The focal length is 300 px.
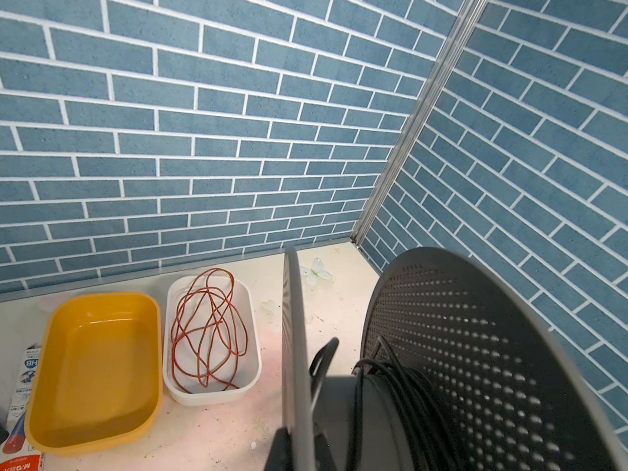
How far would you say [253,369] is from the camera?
0.515 metres

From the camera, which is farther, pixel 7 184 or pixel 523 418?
pixel 7 184

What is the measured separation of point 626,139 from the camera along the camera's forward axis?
0.554 metres

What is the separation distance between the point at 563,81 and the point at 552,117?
0.056 m

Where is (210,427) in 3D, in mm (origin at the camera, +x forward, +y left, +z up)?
(464, 176, -304)

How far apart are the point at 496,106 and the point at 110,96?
0.755m

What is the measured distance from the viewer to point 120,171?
523mm

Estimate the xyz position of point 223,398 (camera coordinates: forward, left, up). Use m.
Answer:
(0.464, 0.153, -0.255)

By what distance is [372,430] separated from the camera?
0.109 meters

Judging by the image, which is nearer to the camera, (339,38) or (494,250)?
(339,38)

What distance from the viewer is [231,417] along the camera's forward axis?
1.597ft

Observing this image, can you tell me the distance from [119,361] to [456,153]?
855mm

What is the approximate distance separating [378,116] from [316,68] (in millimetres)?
236

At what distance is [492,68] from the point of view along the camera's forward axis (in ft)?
2.334

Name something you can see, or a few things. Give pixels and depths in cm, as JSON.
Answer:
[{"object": "grey perforated plastic spool", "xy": [480, 368], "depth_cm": 9.6}]

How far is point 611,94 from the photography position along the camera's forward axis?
0.567 metres

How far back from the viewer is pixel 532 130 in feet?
2.158
